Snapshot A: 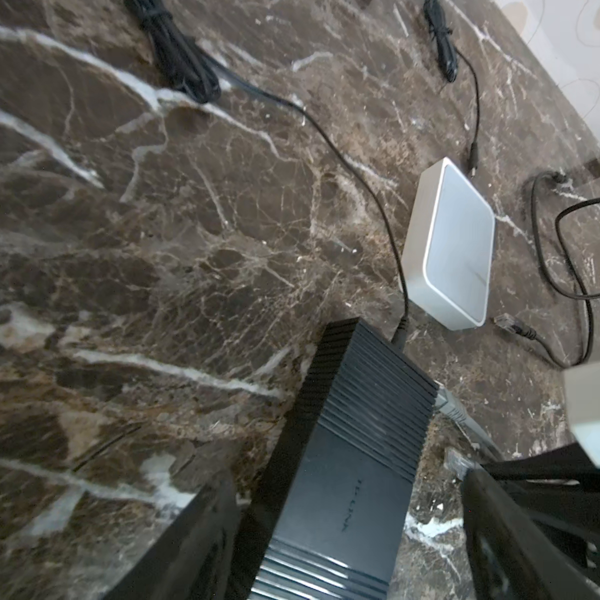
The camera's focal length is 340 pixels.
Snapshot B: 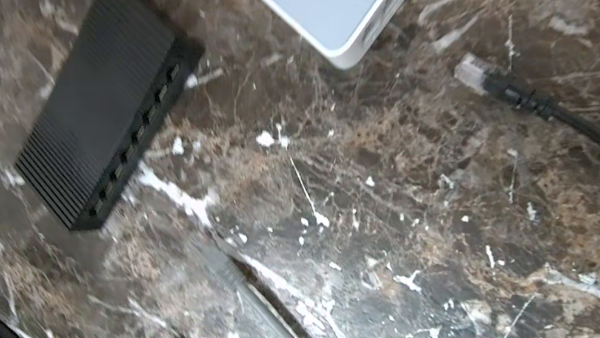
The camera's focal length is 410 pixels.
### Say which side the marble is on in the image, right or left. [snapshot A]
left

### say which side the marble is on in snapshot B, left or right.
right

